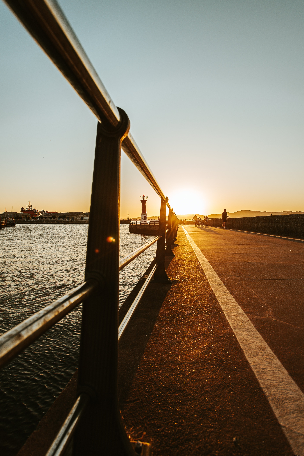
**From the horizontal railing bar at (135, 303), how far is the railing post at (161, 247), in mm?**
962mm.

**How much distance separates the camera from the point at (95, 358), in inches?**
95.0in.

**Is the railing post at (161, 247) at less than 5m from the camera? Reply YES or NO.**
YES.

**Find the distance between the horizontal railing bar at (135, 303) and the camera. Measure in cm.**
282.9cm.

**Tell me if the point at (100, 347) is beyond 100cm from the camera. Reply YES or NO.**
YES.

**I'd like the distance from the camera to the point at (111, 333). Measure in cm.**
241.3cm.

